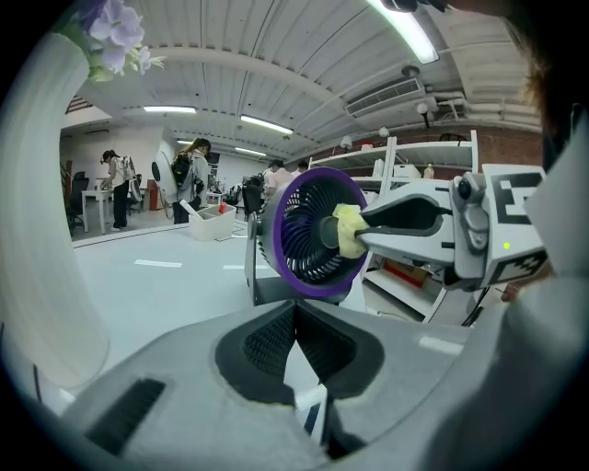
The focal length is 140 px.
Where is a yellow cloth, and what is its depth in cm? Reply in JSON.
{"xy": [351, 221], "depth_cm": 15.3}
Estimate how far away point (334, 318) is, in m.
0.07
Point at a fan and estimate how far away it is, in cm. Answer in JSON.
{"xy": [297, 231], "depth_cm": 16.5}
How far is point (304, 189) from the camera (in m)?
0.16
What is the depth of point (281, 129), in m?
2.75
